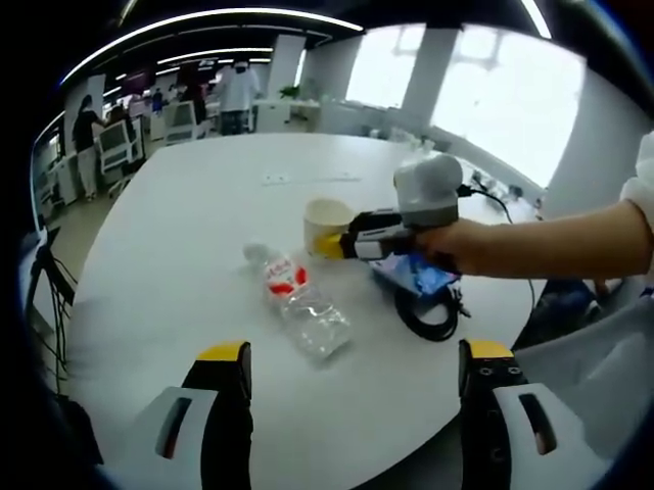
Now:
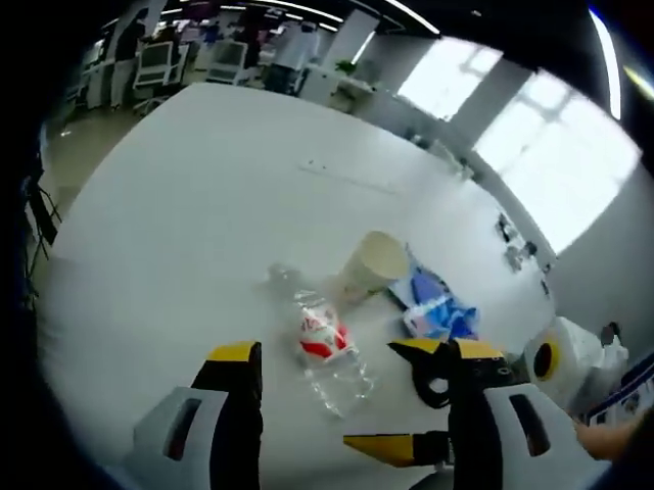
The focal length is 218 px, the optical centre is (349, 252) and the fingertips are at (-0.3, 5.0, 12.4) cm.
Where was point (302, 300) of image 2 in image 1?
[268, 262]
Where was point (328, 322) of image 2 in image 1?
[289, 267]
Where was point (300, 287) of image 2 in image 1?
[269, 257]
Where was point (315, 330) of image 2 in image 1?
[278, 275]
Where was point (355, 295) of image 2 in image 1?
[319, 255]
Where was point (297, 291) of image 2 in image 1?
[266, 260]
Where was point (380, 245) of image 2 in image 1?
[324, 205]
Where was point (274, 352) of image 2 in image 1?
[257, 318]
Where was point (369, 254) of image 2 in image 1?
[313, 214]
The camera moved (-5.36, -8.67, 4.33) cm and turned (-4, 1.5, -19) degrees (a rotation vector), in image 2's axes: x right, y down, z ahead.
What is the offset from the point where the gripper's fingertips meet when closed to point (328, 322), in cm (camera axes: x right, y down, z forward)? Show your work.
In image 1: (289, 267)
Lens distortion: small
With the camera's turn undone = (289, 267) rotated by (4, -1.5, 19) degrees = (284, 231)
Shift in y = 231 - 322 = -91 px
Pixels from centre = 231 - 252 = -21 px
Depth = (focal length * move down - pixels from centre * move ahead) / shift = (218 * (-8.67) - (-21) * 4.33) / (-91) = (-1890.06 - (-90.93)) / (-91) = -1799.13 / (-91) = 19.8 cm
Right of the camera ~ -2.0 cm
Down from the camera ~ 6.6 cm
Offset = (right, down, depth) - fingertips = (-2.0, 6.6, 19.8) - (-0.3, 5.0, 12.4) = (-1.7, 1.6, 7.4) cm
Between the fingers? no
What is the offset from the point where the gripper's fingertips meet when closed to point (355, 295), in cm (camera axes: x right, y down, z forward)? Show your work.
In image 1: (319, 255)
Lens distortion: small
With the camera's turn undone = (319, 255) rotated by (4, -1.5, 19) degrees = (316, 229)
Shift in y = 229 - 295 = -66 px
Pixels from centre = 229 - 252 = -23 px
Depth = (focal length * move down - pixels from centre * move ahead) / shift = (218 * (-8.67) - (-23) * 4.33) / (-66) = (-1890.06 - (-99.59)) / (-66) = -1790.47 / (-66) = 27.1 cm
Right of the camera ~ 0.7 cm
Down from the camera ~ 5.5 cm
Offset = (right, down, depth) - fingertips = (0.7, 5.5, 27.1) - (-0.3, 5.0, 12.4) = (1.0, 0.5, 14.7) cm
Between the fingers? no
